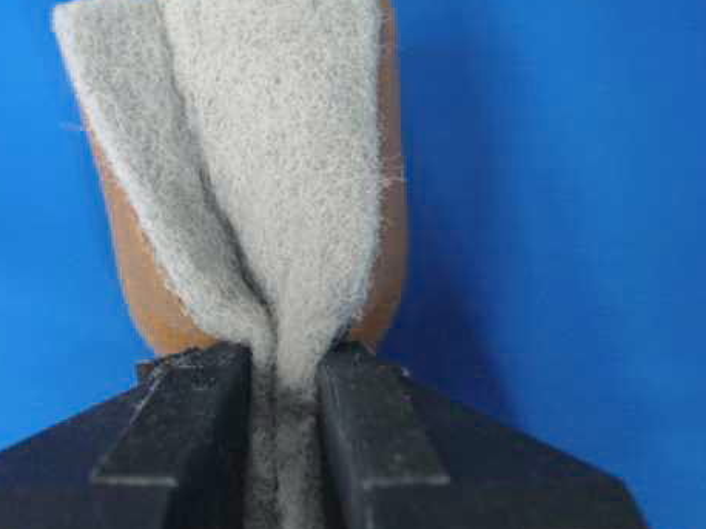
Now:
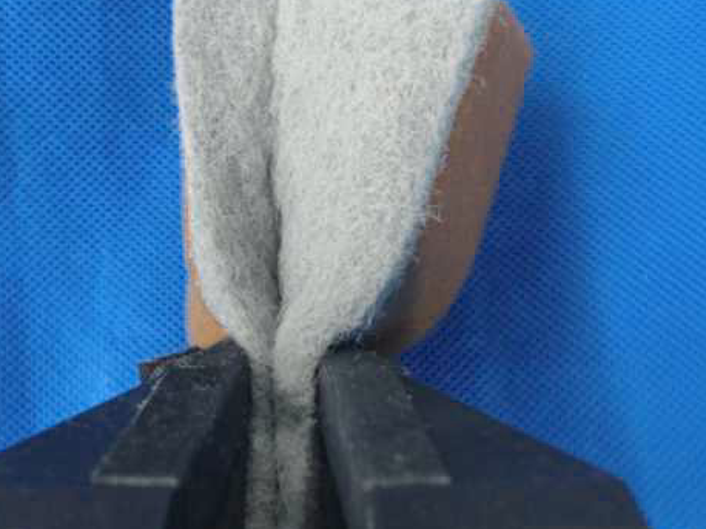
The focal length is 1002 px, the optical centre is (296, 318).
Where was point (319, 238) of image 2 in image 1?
moved
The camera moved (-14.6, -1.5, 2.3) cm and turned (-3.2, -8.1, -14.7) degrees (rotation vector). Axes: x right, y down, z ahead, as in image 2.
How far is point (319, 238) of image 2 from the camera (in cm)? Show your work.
In image 1: it moved, so can't triangulate
Estimated depth ~ 15.0 cm
